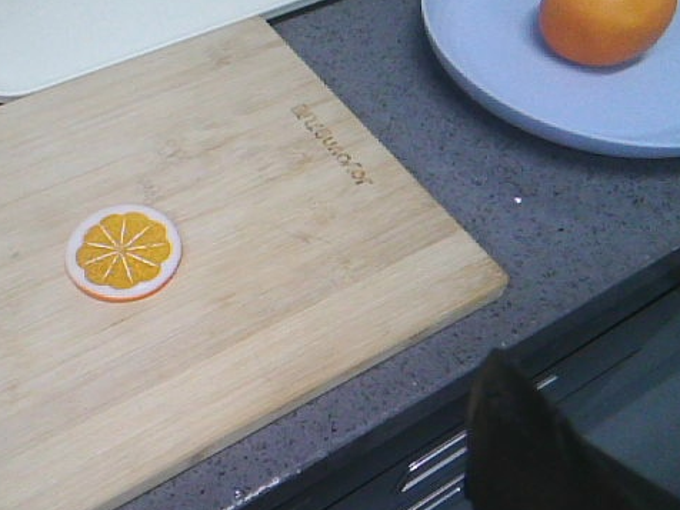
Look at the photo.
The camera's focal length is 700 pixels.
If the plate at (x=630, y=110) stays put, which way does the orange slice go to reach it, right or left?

right

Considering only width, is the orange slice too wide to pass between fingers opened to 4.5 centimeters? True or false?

True

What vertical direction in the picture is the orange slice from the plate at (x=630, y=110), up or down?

down

